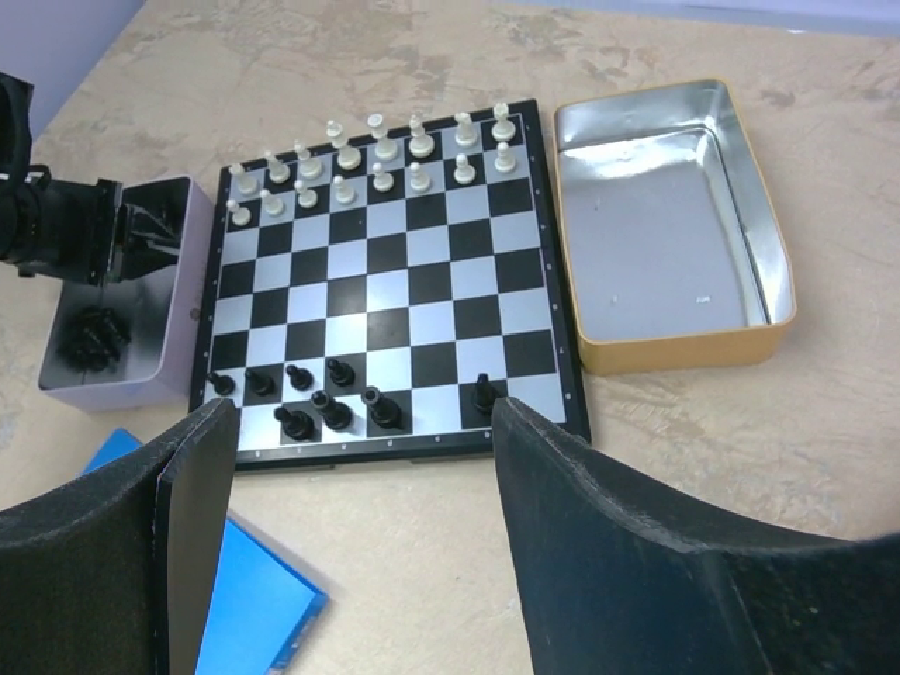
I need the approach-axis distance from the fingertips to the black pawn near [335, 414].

around 5.6 inches

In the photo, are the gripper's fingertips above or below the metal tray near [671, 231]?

below

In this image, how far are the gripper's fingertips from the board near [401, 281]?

around 12.1 inches

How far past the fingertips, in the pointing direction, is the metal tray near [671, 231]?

around 9.6 inches

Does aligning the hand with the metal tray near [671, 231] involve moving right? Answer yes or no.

yes

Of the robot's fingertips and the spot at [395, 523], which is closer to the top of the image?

the robot's fingertips

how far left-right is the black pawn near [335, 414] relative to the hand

0.9 inches left

